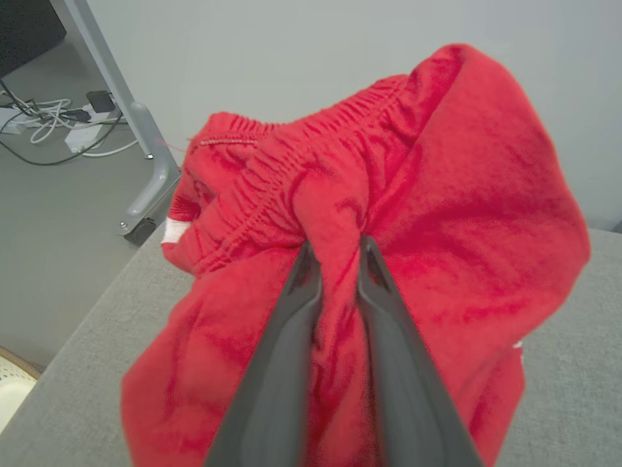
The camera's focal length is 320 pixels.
Say whether point (593, 377) is located less than 70mm from the camera that shot this.
A: No B: Yes
A: No
How far is point (49, 386) from where the picture was taken?
A: 68mm B: 210mm C: 369mm D: 120mm
B: 210mm
How far away does point (593, 349) sit from the point where this was shot?
A: 41mm B: 85mm C: 365mm D: 176mm
D: 176mm
Point (87, 218) and point (24, 310): which is further from the camera?
A: point (87, 218) B: point (24, 310)
A: point (87, 218)
From the camera, how far is point (80, 251)?
A: 706mm B: 432mm C: 161mm D: 264mm
A: 706mm
Length of the straight line joining point (24, 310) and point (67, 369)?
A: 340mm B: 577mm
B: 577mm
How far is point (67, 369) from where the picture was taken?
A: 372mm B: 215mm C: 1110mm D: 643mm
B: 215mm
